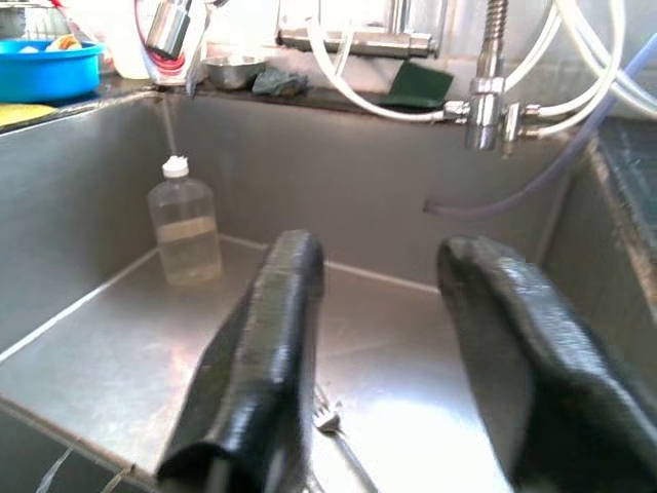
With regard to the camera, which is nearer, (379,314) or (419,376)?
(419,376)

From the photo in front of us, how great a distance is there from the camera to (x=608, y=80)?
290 millimetres

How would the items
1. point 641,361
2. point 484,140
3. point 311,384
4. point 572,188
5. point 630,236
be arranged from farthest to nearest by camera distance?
point 572,188 > point 484,140 > point 630,236 > point 641,361 > point 311,384

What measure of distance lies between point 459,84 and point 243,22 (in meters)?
0.278

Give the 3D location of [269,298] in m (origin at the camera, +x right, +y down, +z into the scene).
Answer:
(-0.010, 0.010, 0.067)

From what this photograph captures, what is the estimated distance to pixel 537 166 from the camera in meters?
0.406

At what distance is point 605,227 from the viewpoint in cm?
26.0

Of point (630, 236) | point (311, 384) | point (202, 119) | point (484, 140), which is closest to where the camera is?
point (311, 384)

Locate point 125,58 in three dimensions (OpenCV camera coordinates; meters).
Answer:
(-0.282, -0.250, 0.569)

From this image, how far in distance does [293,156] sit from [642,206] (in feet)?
1.226

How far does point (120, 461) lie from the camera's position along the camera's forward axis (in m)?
0.108

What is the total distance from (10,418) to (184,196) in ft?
1.360

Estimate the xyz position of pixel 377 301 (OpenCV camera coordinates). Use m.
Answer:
(0.061, 0.079, 0.523)

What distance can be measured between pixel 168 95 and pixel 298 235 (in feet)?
1.778

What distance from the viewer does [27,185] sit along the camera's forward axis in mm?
420

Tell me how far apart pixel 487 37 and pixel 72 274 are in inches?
19.65

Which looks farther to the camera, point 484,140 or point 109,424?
point 109,424

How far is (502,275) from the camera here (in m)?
0.072

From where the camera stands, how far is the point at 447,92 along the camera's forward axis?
45.9 cm

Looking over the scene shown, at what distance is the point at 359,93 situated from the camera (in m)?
0.480

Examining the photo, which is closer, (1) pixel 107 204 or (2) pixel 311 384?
(2) pixel 311 384

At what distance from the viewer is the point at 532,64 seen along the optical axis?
15.56 inches

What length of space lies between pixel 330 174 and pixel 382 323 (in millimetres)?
193
